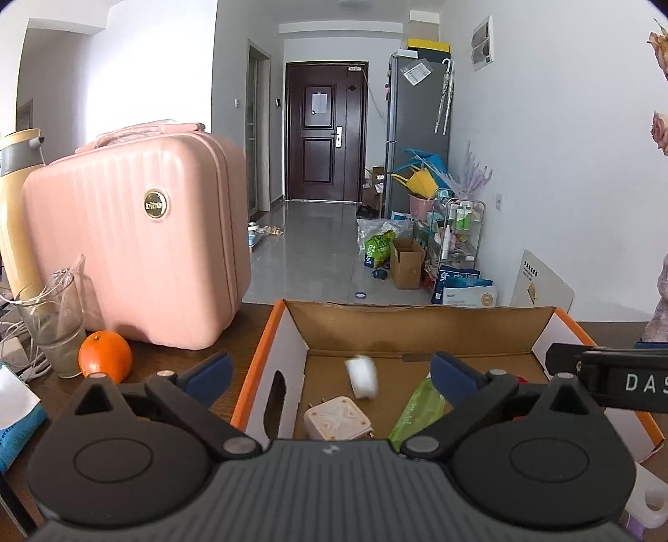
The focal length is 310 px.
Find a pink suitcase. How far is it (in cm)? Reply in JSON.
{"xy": [138, 249], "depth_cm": 26.5}
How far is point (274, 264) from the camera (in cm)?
253.3
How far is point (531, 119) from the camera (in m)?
1.082
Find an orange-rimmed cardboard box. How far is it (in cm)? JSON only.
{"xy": [288, 346], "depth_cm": 29.1}
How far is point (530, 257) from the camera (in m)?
1.166
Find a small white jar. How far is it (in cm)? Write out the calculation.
Pixel: (362, 377)
Edges: (349, 381), (377, 374)
Span in pixels = √((377 − 349)² + (381 − 374)²) = 29 px
Real span ≈ 2.8 cm
Distance from the camera = focal length × real span ÷ span in pixels = 310 × 2.8 ÷ 29 = 29.9 cm
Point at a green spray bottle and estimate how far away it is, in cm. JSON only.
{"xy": [417, 410], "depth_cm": 23.7}
